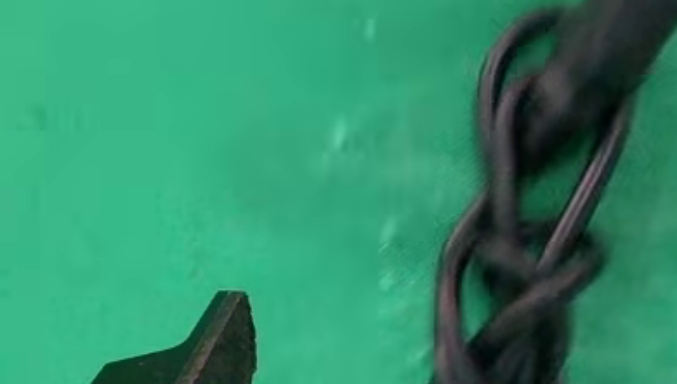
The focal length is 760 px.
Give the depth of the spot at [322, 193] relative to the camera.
21.6 centimeters
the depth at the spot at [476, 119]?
19.4 centimeters
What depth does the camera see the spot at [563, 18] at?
19.3 centimeters
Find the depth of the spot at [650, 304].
19.6 centimeters
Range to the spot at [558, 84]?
18.1 centimeters
